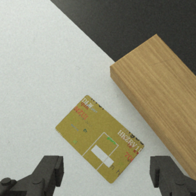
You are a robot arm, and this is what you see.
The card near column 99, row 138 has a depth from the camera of 0.249 metres.
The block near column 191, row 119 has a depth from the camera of 0.217 metres.
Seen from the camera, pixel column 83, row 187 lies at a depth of 0.237 metres.
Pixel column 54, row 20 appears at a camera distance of 0.297 metres.
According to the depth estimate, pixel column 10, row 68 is 0.282 metres from the camera.
